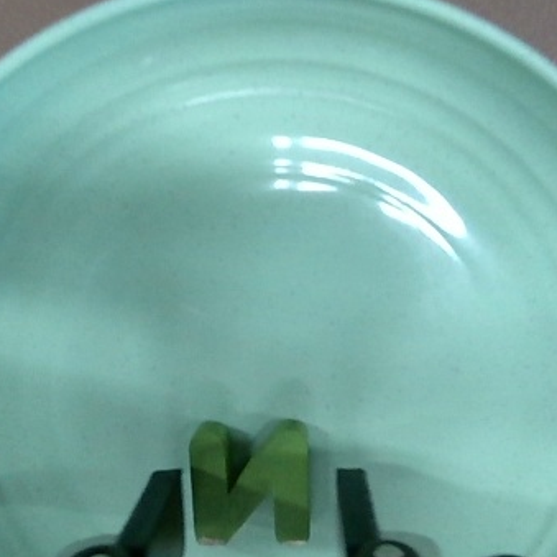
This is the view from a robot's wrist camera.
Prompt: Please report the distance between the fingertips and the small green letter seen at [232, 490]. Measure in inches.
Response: 0.5 in

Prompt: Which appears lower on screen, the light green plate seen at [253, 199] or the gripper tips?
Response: the gripper tips

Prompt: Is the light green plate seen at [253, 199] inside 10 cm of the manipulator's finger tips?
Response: yes

